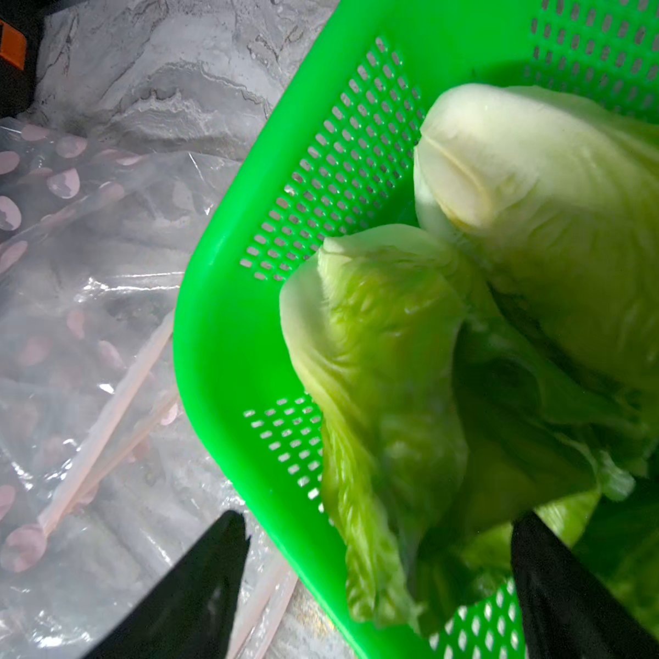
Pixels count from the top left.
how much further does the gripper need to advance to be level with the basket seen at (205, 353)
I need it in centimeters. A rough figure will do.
9 centimeters
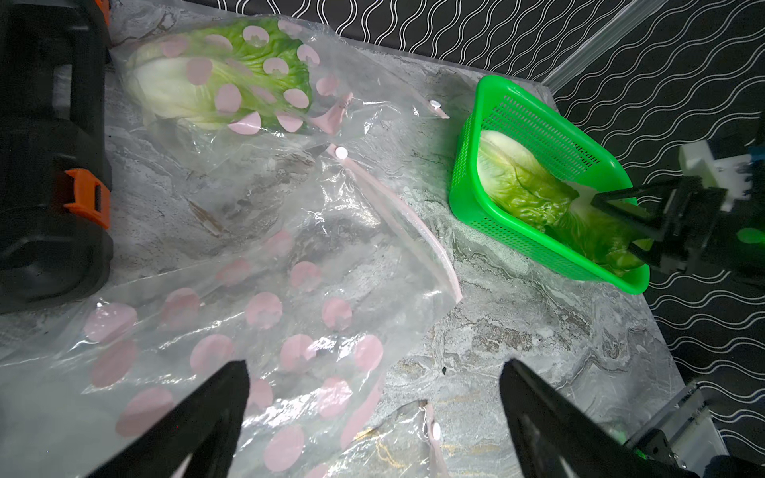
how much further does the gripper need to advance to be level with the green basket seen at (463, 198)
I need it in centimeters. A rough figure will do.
31 centimeters
